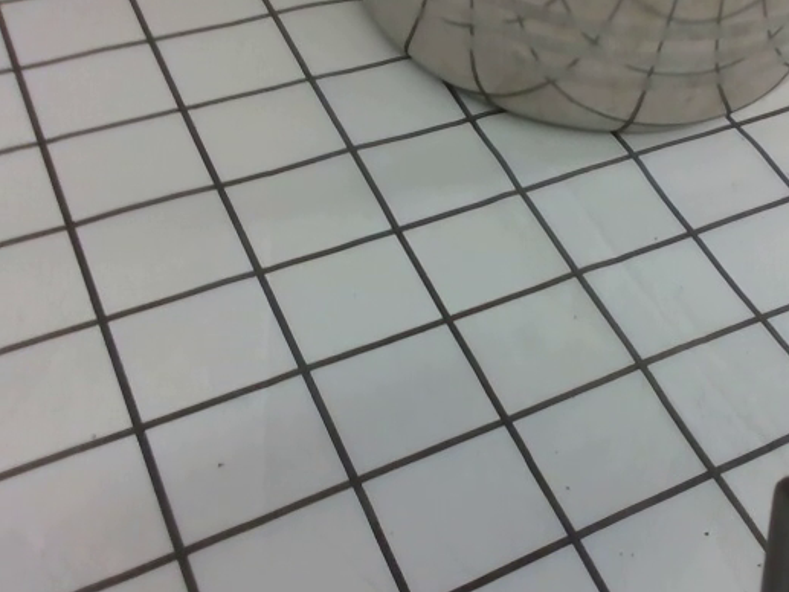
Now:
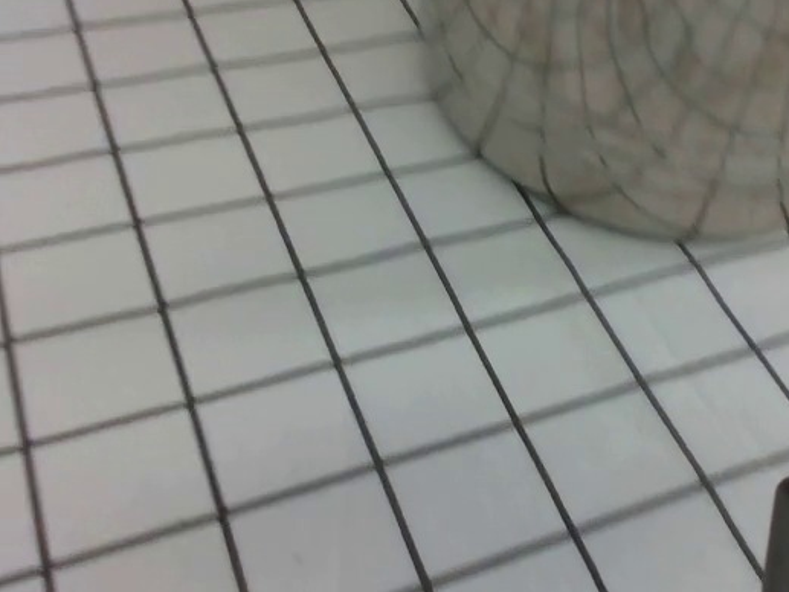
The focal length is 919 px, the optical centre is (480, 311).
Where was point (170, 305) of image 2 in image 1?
[78, 224]
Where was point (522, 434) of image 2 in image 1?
[453, 329]
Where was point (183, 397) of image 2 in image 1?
[94, 315]
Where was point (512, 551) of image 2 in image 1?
[445, 445]
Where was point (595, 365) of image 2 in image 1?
[530, 259]
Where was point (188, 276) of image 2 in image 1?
[97, 193]
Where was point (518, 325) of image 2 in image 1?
[448, 224]
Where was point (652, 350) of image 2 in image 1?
[588, 241]
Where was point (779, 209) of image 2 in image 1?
[717, 95]
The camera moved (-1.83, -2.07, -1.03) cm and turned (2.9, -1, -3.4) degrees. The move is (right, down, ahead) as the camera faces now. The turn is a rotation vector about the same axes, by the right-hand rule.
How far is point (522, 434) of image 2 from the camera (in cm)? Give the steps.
In image 1: (453, 329)
Lens distortion: small
Corrected for the turn = (453, 329) rotated by (-2.9, 1, 3.4) degrees = (467, 374)
Disparity in y = 374 - 434 = -60 px
Pixels from centre = 374 - 311 = 63 px
Depth = (focal length · move down - pixels from centre · move ahead) / disparity = (919 · (-2.07) - 63 · (-1.03)) / (-60) = (-1902.33 - (-64.89)) / (-60) = -1837.44 / (-60) = 30.6 cm
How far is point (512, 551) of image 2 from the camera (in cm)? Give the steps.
In image 1: (445, 445)
Lens distortion: small
Corrected for the turn = (445, 445) rotated by (-2.9, 1, 3.4) degrees = (451, 491)
Disparity in x = 451 - 512 = -61 px
Pixels from centre = 451 - 480 = -29 px
Depth = (focal length · move right - pixels from centre · move ahead) / disparity = (919 · (-1.83) - (-29) · (-1.03)) / (-61) = (-1681.77 - 29.87) / (-61) = -1711.64 / (-61) = 28.1 cm
